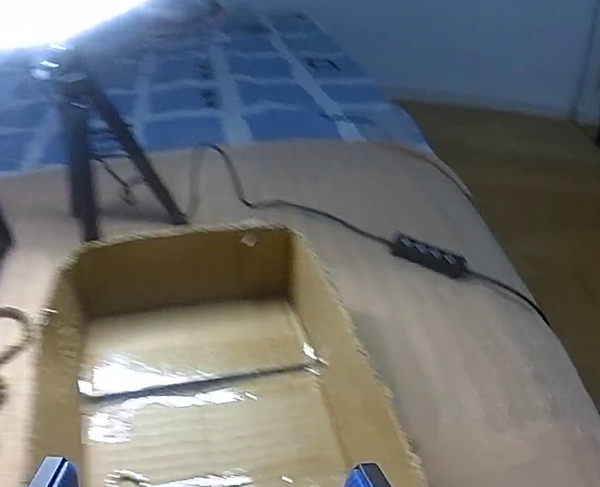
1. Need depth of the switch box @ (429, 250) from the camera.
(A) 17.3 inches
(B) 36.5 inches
(A) 17.3 inches
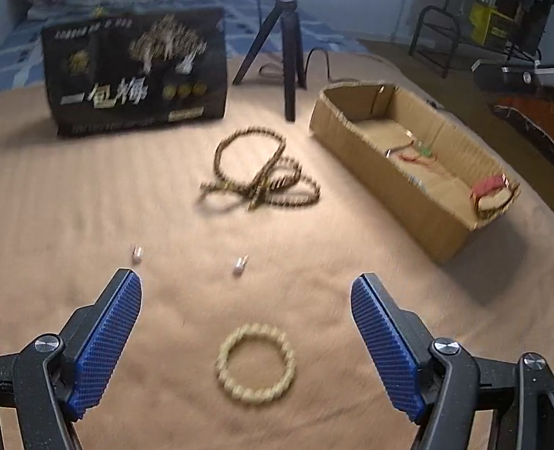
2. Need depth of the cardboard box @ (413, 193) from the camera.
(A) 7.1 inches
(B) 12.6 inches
(B) 12.6 inches
